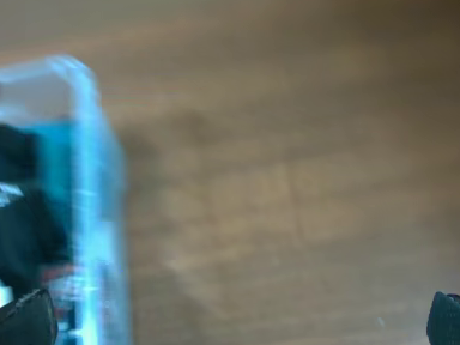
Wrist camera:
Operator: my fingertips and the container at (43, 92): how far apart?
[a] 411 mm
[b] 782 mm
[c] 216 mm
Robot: a
